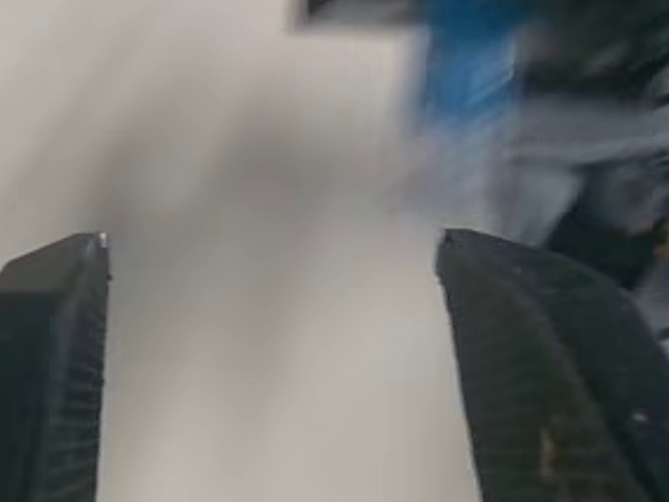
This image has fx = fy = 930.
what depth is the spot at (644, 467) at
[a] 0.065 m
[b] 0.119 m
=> [a] 0.065 m
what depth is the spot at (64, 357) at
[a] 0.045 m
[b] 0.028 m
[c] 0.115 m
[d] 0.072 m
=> [d] 0.072 m
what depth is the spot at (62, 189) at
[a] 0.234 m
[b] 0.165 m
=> [a] 0.234 m
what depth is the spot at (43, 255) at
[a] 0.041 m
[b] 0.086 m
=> [b] 0.086 m
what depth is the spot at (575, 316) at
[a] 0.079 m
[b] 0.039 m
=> [a] 0.079 m
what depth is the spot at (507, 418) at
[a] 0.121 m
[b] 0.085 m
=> [b] 0.085 m
